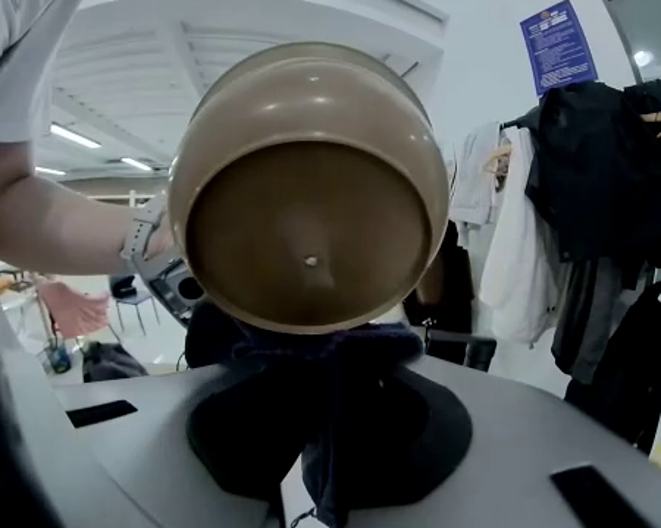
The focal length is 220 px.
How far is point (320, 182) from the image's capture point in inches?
2.52

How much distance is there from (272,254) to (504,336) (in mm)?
840

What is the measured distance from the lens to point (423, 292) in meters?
1.023

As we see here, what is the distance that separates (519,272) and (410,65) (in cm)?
178.5

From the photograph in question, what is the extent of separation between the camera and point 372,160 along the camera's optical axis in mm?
61

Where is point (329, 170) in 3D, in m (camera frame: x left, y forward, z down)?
(0.000, 0.062, -0.028)

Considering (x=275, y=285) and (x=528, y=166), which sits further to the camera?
(x=528, y=166)

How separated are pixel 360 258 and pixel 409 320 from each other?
1.291 m

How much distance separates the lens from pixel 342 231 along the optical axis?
74mm

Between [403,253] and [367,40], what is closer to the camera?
[403,253]

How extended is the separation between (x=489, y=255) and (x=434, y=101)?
4.143 feet

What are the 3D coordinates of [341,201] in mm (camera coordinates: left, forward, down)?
(-3, 68, -20)

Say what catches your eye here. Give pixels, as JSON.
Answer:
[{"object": "dark cloth", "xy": [323, 352]}]

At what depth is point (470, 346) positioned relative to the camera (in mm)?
288

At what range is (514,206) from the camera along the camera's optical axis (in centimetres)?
53.0

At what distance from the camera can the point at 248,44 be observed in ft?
4.302

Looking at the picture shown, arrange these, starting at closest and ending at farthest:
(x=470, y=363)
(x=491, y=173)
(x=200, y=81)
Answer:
(x=470, y=363) < (x=491, y=173) < (x=200, y=81)

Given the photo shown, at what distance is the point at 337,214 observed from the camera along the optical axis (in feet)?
0.230
